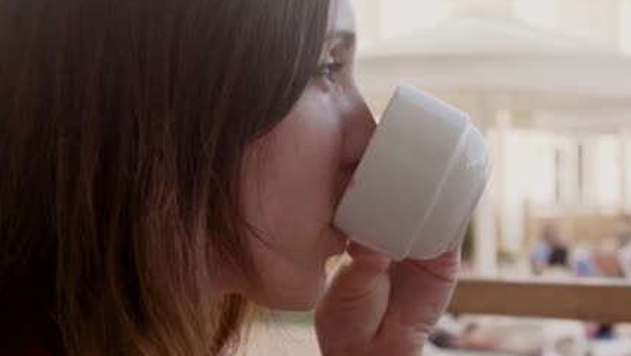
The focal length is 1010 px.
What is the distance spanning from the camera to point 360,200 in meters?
0.78

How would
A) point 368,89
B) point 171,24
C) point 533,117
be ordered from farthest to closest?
point 533,117 > point 368,89 > point 171,24

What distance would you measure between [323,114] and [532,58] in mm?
4572

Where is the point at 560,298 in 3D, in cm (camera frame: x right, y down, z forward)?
(38, 19, 154)

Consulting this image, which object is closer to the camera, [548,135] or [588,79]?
[588,79]

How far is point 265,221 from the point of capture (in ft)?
2.45

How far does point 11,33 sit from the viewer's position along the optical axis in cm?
71

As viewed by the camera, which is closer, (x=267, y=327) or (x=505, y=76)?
(x=267, y=327)

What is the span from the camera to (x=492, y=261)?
19.2ft

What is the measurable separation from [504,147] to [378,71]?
242 cm

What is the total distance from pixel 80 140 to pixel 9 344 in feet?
0.49

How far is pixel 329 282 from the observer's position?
1094 millimetres

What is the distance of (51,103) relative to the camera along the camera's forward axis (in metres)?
0.69

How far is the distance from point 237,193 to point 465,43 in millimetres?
4481

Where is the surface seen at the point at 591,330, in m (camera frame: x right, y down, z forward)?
(1.62, 0.89, 5.86)

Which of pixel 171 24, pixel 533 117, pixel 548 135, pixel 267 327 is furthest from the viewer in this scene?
pixel 548 135

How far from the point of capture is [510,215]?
11442mm

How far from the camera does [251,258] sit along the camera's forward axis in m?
0.75

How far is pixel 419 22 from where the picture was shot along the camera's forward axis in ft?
36.7

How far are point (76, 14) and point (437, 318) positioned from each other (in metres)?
0.56

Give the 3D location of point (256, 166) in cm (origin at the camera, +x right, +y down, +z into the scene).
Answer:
(-4, -1, 73)

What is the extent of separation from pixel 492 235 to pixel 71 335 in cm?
534

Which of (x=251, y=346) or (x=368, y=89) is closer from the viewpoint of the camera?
(x=251, y=346)
